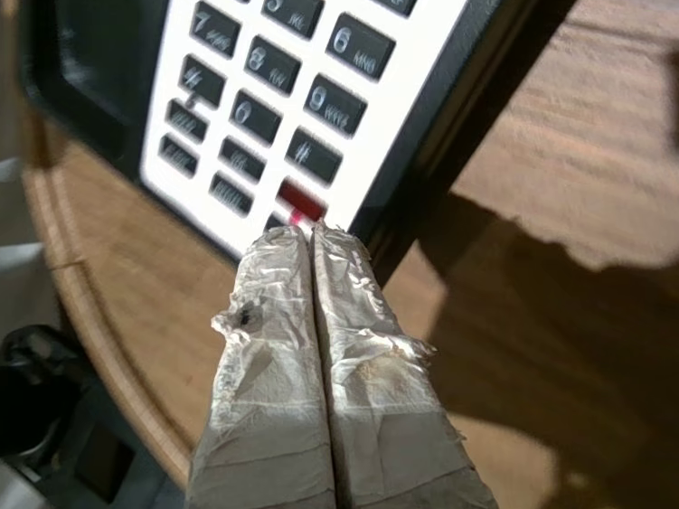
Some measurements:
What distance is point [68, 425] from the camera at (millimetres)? Approximately 507 mm.
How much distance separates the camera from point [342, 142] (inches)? Close to 5.4 in.
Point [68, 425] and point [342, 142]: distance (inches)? Estimated: 19.1 in.
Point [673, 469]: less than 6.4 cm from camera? no
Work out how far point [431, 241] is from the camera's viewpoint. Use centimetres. Roughly 15.9 cm from the viewpoint.
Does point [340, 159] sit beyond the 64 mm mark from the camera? yes
